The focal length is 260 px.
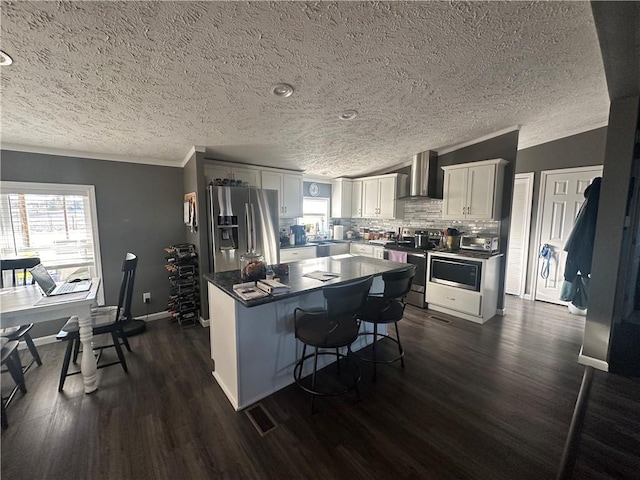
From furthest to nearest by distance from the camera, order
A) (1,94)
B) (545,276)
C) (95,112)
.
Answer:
(545,276) > (95,112) > (1,94)

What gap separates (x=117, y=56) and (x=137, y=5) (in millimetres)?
441

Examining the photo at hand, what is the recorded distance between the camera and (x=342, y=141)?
3502 mm

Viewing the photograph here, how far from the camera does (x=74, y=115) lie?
211cm

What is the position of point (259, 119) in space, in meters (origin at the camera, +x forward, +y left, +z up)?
(2.55, 0.60, 1.19)

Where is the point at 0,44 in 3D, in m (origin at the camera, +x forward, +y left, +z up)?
(1.30, 1.61, 0.99)

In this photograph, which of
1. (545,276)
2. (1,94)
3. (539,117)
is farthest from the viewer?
(545,276)

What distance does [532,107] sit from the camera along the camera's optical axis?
292cm

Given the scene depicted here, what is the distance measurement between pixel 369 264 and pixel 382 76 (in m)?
1.77

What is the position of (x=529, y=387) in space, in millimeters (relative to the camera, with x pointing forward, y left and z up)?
(2230, -1815, -1278)

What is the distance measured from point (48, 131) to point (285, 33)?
251 centimetres

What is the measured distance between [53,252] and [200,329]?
190 cm

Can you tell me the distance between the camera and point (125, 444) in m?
1.66

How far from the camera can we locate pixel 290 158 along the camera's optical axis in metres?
4.02

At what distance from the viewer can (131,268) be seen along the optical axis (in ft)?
7.77

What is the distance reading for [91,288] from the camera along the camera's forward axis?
2252 mm

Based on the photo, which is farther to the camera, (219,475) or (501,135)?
(501,135)

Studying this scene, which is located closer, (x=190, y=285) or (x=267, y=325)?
(x=267, y=325)

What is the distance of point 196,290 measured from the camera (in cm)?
352

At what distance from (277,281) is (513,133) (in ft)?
12.8

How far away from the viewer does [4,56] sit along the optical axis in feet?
4.50

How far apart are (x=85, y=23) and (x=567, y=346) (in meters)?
4.86

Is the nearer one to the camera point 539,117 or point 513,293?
point 539,117
